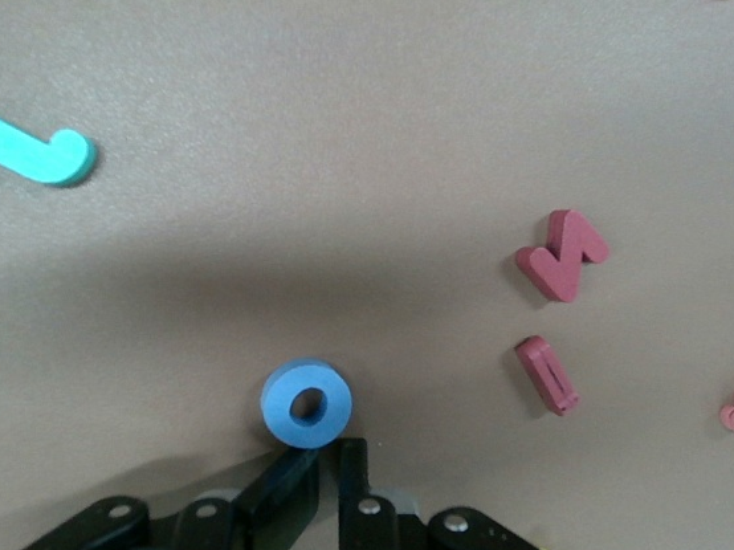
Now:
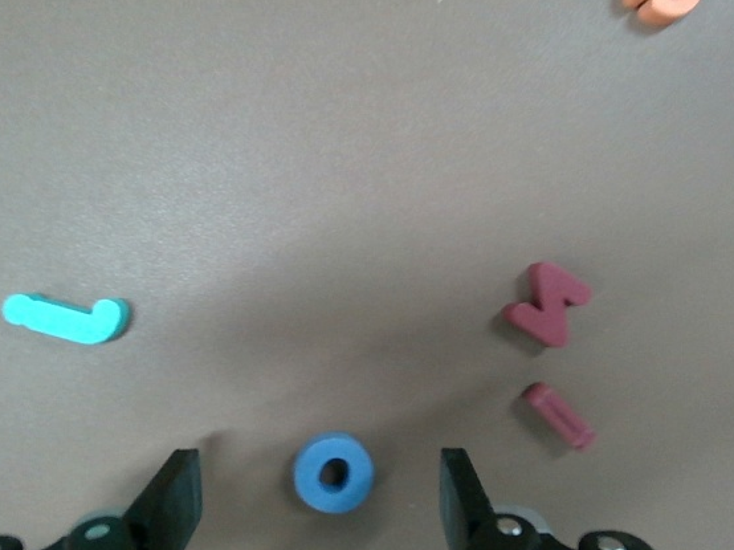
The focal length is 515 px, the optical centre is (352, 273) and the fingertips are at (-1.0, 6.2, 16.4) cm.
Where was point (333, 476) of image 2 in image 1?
[306, 407]
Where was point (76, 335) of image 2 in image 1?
[22, 167]
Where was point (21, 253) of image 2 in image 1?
out of view
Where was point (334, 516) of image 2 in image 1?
[302, 450]
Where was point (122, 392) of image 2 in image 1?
[69, 254]
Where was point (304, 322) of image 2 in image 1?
[304, 220]
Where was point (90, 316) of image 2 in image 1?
[47, 146]
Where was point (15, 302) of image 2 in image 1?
out of view
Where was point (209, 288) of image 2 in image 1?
[202, 151]
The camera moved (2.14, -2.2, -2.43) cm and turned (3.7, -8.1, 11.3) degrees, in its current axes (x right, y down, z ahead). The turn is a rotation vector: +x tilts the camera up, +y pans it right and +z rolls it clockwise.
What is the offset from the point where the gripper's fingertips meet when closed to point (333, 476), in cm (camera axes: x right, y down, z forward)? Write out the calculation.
Same point in image 1: (306, 407)
Lens distortion: small
Corrected for the turn = (306, 407) rotated by (-3.7, 8.1, -11.3) degrees = (409, 443)
Disparity in x = 409 - 333 = 76 px
Pixels from centre = 409 - 352 = 57 px
Depth = (focal length × move right - pixels from centre × move ahead) / disparity = (515 × 2.14 - 57 × (-2.43)) / 76 = (1102.1 - (-138.51)) / 76 = 1240.61 / 76 = 16.3 cm
Right of the camera = (x - centre x) × depth / focal length = (333 - 352) × 16.3 / 515 = -0.6 cm
Down from the camera = (y - centre y) × depth / focal length = (476 - 273) × 16.3 / 515 = 6.4 cm
Offset = (right, down, depth) - fingertips = (-0.6, 6.4, 16.3) - (-1.0, 6.2, 16.4) = (0.4, 0.2, -0.1) cm
Would closing now pinch that exact spot? yes
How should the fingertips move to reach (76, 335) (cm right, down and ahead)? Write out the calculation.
Same point in image 1: (22, 167)
Lens distortion: small
Corrected for the turn = (22, 167) rotated by (-3.7, 8.1, -11.3) degrees = (109, 262)
Disparity in y = 262 - 335 = -73 px
Pixels from centre = 262 - 273 = -11 px
Depth = (focal length × move down - pixels from centre × move ahead) / disparity = (515 × (-2.2) - (-11) × (-2.43)) / (-73) = (-1133 - 26.73) / (-73) = -1159.73 / (-73) = 15.9 cm
Right of the camera = (x - centre x) × depth / focal length = (76 - 352) × 15.9 / 515 = -8.5 cm
Down from the camera = (y - centre y) × depth / focal length = (335 - 273) × 15.9 / 515 = 1.9 cm
Offset = (right, down, depth) - fingertips = (-8.5, 1.9, 15.9) - (-1.0, 6.2, 16.4) = (-7.5, -4.3, -0.5) cm
Would closing now pinch that exact spot? no
